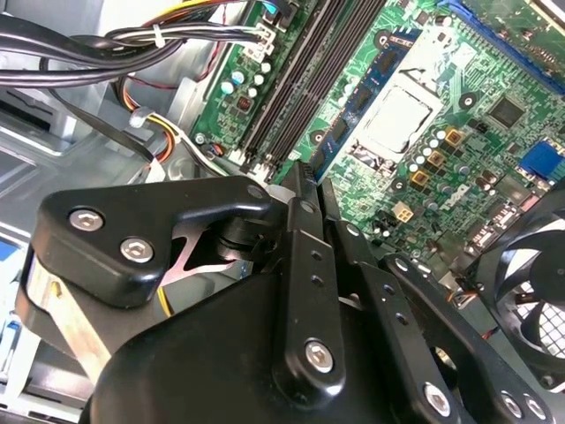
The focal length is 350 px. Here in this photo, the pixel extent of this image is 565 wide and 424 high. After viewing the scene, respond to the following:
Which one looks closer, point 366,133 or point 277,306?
point 277,306

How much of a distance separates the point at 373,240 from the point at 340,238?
18.6 centimetres

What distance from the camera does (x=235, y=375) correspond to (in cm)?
6.2

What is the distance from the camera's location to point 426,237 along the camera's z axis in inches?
11.70

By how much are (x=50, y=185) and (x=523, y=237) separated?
10.85 inches

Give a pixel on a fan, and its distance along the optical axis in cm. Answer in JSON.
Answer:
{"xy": [530, 283], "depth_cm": 20.6}

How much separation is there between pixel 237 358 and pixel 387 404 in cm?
3.2

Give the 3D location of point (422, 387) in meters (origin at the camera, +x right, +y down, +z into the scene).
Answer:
(0.028, 0.035, 0.069)

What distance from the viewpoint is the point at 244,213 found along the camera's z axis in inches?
4.31

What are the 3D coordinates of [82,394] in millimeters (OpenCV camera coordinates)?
(-100, 93, 174)

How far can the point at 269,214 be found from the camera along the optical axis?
0.12m

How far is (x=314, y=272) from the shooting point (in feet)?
0.29

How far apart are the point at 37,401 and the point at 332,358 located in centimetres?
16.7

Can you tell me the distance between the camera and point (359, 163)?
263mm

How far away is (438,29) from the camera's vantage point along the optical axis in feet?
0.71

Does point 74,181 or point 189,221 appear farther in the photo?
point 74,181

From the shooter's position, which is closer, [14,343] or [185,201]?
[185,201]

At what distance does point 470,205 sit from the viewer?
0.28m
